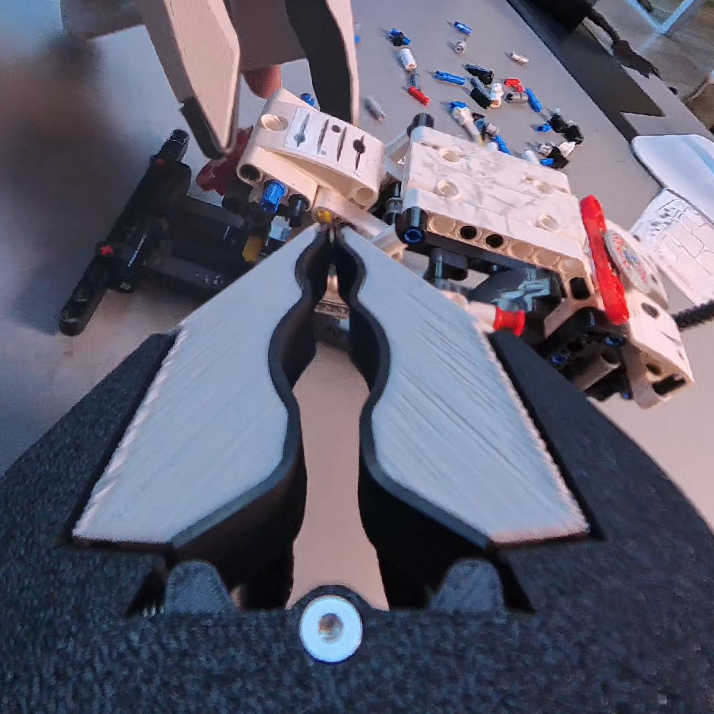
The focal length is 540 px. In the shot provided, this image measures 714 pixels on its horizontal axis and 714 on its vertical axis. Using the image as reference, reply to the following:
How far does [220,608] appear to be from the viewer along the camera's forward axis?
0.197 feet

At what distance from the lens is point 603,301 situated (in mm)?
156

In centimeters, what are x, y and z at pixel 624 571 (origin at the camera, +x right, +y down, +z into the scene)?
(3.0, 2.3, 6.6)

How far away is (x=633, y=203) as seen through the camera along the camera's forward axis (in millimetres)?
385

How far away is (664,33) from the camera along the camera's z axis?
3.39 meters

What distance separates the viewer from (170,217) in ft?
0.60

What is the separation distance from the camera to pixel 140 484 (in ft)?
0.23

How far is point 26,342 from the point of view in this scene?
0.16 meters

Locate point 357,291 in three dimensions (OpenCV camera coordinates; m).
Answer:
(0.000, -0.015, 0.117)

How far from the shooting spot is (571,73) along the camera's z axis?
46.4 centimetres

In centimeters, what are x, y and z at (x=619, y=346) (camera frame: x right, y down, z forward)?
(7.7, -0.5, 16.3)

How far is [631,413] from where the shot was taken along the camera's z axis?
26.8 centimetres
